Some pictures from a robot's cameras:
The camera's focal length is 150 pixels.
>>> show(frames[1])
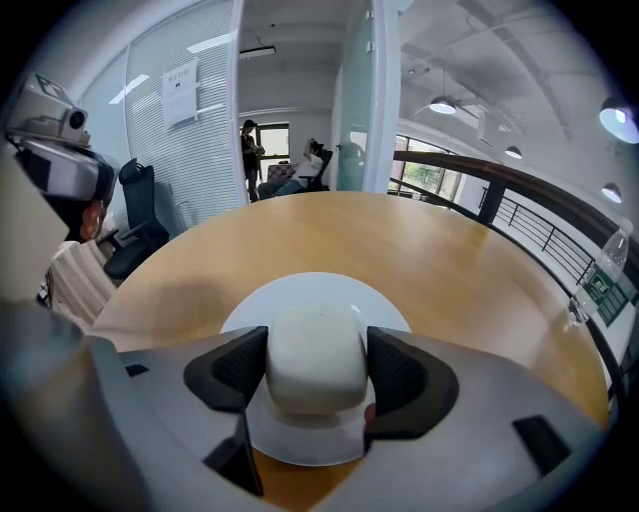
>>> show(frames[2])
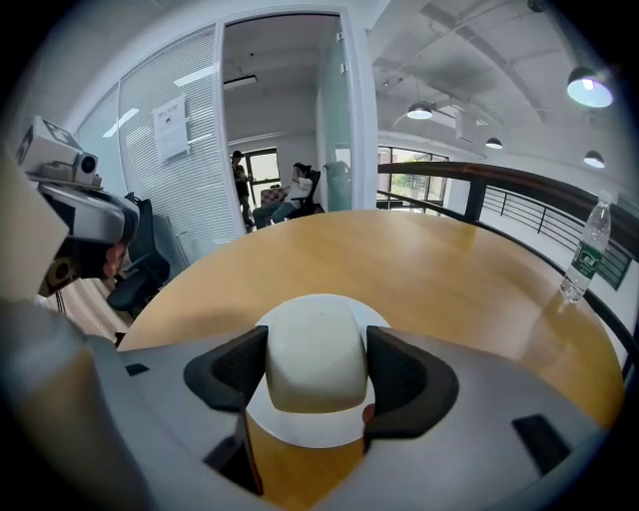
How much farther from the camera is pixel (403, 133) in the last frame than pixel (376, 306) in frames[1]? 120.5 inches
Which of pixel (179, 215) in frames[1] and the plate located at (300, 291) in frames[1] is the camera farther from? pixel (179, 215) in frames[1]
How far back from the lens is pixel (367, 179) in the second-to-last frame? approx. 38.5 inches
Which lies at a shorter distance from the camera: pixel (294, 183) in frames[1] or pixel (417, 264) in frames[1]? pixel (417, 264) in frames[1]
